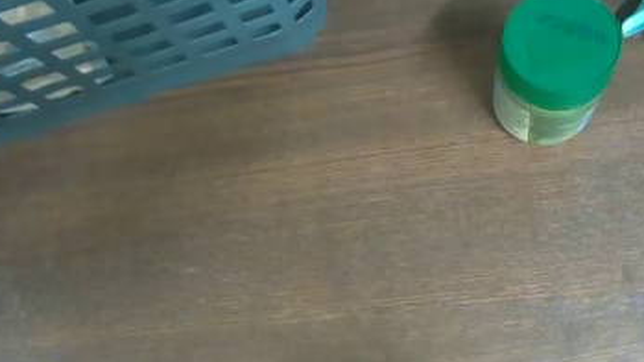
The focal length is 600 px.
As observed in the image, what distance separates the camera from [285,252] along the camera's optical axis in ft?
1.352

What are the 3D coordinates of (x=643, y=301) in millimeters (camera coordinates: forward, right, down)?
(353, 200, 75)

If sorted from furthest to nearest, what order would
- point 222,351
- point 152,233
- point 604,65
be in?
point 152,233 → point 222,351 → point 604,65

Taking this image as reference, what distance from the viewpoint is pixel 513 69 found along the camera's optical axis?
0.329 metres

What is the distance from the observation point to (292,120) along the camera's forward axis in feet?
1.447

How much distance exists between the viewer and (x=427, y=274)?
0.387m

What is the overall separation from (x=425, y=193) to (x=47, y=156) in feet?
0.943

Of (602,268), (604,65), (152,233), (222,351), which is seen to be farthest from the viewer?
(152,233)

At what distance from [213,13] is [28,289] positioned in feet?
0.782

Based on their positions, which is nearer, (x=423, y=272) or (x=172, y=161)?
(x=423, y=272)

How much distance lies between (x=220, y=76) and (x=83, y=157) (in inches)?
4.67

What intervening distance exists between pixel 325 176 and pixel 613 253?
0.198m

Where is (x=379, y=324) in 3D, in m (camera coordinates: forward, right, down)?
(0.384, 0.038, 0.093)

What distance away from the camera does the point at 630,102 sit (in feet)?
1.288

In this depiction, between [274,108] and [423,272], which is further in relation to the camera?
[274,108]

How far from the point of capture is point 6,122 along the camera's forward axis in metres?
0.453

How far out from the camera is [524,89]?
0.335 metres

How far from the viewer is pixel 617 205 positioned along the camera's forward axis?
1.227 ft

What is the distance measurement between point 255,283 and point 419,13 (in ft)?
0.755

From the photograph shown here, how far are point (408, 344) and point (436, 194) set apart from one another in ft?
0.331

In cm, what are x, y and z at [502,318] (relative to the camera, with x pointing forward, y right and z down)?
(36.8, 11.5, 8.7)

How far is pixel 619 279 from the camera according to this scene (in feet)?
1.180

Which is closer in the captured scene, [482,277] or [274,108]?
[482,277]
